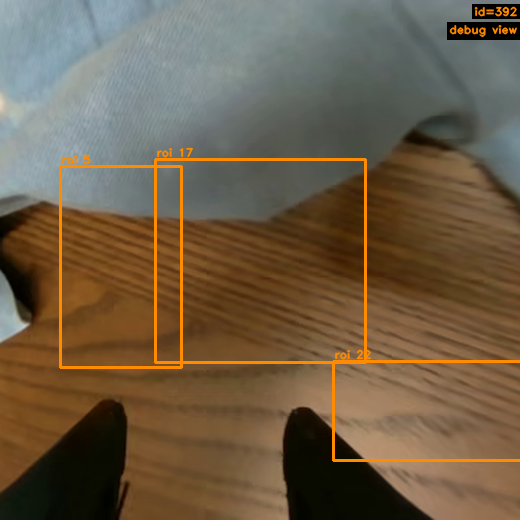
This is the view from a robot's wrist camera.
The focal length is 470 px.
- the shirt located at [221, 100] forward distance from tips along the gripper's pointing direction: 3.5 centimetres
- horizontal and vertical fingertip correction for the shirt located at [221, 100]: right by 0.4 centimetres, up by 5.9 centimetres
